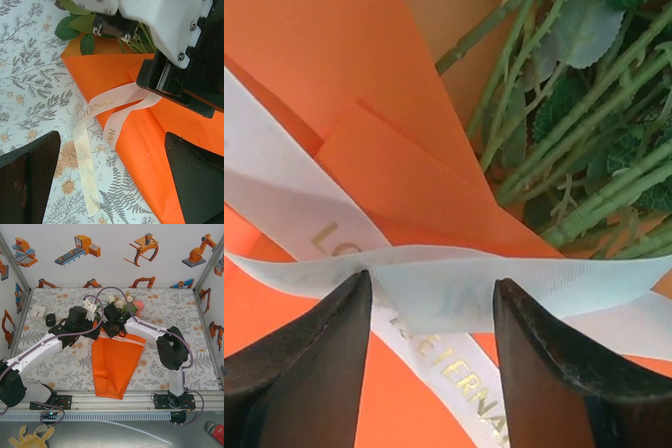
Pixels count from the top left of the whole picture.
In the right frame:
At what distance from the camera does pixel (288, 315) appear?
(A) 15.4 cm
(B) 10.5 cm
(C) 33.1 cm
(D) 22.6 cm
A
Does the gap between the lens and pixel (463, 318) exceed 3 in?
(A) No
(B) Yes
B
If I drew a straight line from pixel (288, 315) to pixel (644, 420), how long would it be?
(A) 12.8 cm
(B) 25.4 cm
A
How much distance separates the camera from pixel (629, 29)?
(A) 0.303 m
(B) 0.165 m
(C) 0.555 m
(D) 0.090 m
B
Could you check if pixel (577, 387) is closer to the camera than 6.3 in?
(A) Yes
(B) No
A
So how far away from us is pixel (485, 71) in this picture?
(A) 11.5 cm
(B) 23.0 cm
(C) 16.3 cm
C
